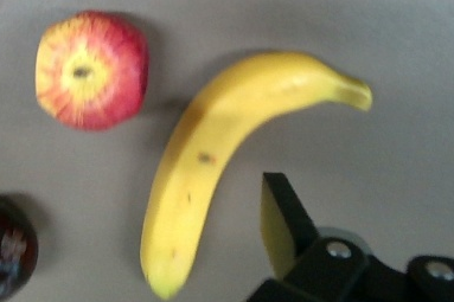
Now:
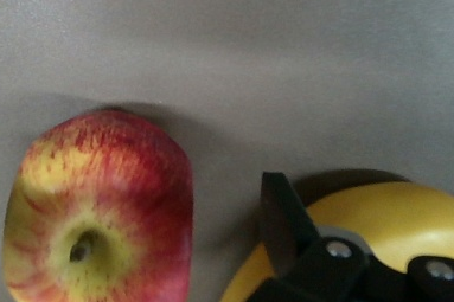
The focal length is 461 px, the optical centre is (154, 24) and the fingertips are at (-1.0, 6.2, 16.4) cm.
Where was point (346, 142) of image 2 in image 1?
[248, 31]
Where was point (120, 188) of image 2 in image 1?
[100, 36]
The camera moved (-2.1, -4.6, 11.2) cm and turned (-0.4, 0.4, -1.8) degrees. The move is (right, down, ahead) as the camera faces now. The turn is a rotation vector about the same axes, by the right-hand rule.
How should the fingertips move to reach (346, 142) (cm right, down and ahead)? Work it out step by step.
Same point in image 1: (248, 31)
Lens distortion: small
Without the rotation = (248, 31) rotated by (0.4, -0.4, 1.8) degrees = (244, 31)
Shift in y = 31 − 142 = -111 px
Pixels from centre = 31 − 24 = 7 px
Depth = (focal length × move down − pixels from centre × move ahead) ÷ shift = (461 × (-4.6) − 7 × 11.2) ÷ (-111) = (-2120.6 − 78.4) ÷ (-111) = -2199 ÷ (-111) = 19.8 cm
Right of the camera = (x − centre x) × depth ÷ focal length = (346 − 154) × 19.8 ÷ 461 = 8.2 cm
Down from the camera = (y − centre y) × depth ÷ focal length = (142 − 24) × 19.8 ÷ 461 = 5.1 cm
Offset = (right, down, depth) − fingertips = (8.2, 5.1, 19.8) − (-1.0, 6.2, 16.4) = (9.2, -1.1, 3.4) cm
If I closed now, would that point be between the fingertips? no
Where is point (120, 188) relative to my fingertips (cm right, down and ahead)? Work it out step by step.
Same point in image 1: (100, 36)
Lens distortion: small
Without the rotation = (100, 36) rotated by (0.4, -0.4, 1.8) degrees = (96, 31)
Shift in y = 31 − 188 = -157 px
Pixels from centre = 31 − 24 = 7 px
Depth = (focal length × move down − pixels from centre × move ahead) ÷ shift = (461 × (-4.6) − 7 × 11.2) ÷ (-157) = (-2120.6 − 78.4) ÷ (-157) = -2199 ÷ (-157) = 14.0 cm
Right of the camera = (x − centre x) × depth ÷ focal length = (120 − 154) × 14.0 ÷ 461 = -1.0 cm
Down from the camera = (y − centre y) × depth ÷ focal length = (188 − 24) × 14.0 ÷ 461 = 5.0 cm
Offset = (right, down, depth) − fingertips = (-1.0, 5.0, 14.0) − (-1.0, 6.2, 16.4) = (0.0, -1.2, -2.4) cm
If I closed now, would that point be between the fingertips? maybe
